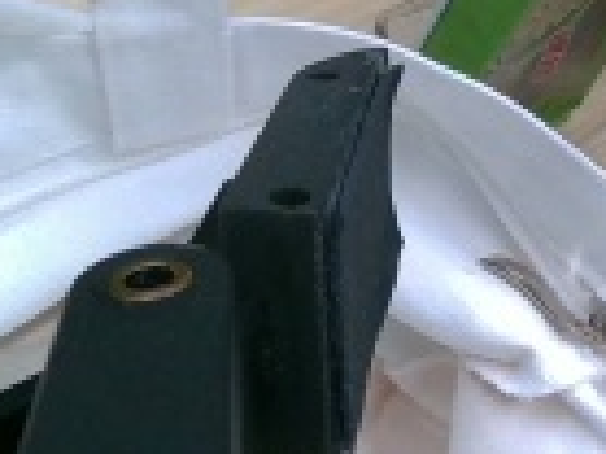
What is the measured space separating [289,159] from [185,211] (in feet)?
0.39

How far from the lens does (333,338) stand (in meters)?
0.09

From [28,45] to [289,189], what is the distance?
0.372 feet

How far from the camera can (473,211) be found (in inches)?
8.11

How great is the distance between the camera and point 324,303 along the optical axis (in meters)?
0.08

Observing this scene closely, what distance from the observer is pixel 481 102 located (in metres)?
0.18

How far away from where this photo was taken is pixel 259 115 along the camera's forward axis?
19.8 cm

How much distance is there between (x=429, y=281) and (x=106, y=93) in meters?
0.07

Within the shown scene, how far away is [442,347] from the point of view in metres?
0.21

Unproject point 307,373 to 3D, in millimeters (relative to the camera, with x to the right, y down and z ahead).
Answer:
(1, 12, 85)

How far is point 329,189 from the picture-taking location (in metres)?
0.08

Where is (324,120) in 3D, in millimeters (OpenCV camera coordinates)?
(2, -11, 96)

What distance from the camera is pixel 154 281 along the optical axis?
0.08 m

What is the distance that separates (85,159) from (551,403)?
0.10m

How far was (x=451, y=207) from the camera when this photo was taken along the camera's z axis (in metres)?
0.21

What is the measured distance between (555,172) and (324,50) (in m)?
0.05

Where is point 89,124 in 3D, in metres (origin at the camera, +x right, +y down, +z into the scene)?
(-0.039, -0.020, 0.191)

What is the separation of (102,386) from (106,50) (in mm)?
119
